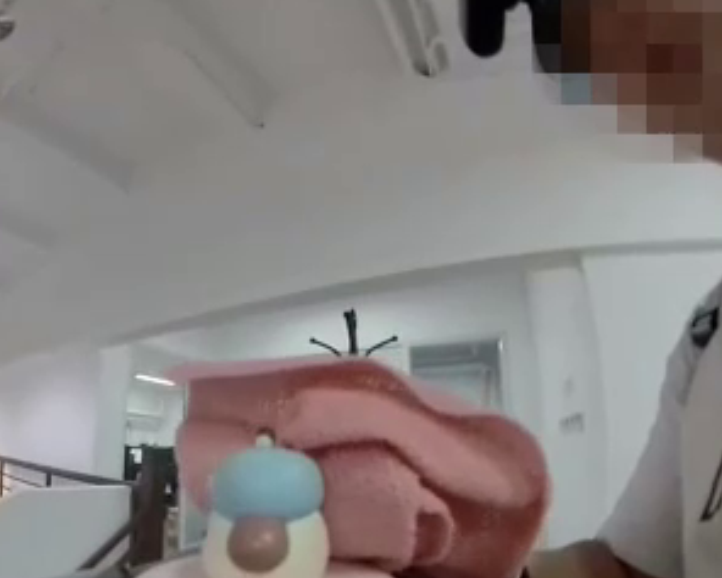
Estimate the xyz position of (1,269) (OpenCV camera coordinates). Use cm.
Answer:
(-441.6, -57.7, 334.6)

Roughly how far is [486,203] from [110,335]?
2719 mm

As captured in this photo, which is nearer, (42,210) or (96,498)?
(96,498)

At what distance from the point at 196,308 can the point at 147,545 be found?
5.620 ft

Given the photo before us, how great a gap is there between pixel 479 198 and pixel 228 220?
1.518 metres

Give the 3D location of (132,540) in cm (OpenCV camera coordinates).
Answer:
(-146.3, 163.6, 171.9)

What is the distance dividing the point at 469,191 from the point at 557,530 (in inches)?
84.56

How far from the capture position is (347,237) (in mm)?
2051

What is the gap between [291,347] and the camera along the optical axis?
382.5 cm

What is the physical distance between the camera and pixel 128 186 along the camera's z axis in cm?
297.7

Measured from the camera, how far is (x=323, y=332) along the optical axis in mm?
3809

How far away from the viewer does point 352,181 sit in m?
2.181

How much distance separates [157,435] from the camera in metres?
3.729

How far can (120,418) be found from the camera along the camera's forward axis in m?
2.854

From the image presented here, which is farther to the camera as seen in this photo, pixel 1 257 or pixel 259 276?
pixel 1 257

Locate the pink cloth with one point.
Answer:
[406,471]

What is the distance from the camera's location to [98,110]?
232.7 centimetres
